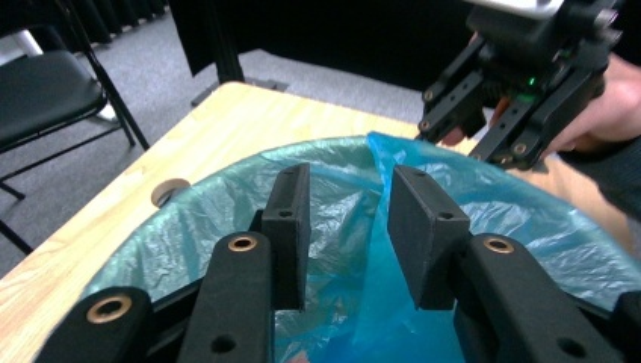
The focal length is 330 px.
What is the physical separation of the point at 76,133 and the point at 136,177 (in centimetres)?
129.9

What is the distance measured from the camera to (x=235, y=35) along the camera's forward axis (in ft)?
4.668

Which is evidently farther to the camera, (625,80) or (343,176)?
(625,80)

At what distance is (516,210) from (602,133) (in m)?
0.125

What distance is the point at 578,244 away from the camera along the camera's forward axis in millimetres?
133

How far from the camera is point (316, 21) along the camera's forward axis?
123.2cm

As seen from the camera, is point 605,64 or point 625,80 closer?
point 605,64

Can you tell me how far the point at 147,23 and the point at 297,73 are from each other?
1290 millimetres

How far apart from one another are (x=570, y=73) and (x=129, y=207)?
0.439 meters

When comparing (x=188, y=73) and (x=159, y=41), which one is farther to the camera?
(x=159, y=41)

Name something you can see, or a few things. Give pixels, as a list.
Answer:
- bag [378, 220]

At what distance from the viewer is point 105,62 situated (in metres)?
1.863

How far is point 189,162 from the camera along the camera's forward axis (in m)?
0.448

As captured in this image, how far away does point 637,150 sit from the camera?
0.216m

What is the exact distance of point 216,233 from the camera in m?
0.148

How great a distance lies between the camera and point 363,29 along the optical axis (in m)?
1.160

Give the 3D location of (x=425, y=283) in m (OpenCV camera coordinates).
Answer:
(0.025, 0.025, 0.079)

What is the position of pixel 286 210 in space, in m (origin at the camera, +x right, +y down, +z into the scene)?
(-0.008, 0.007, 0.078)
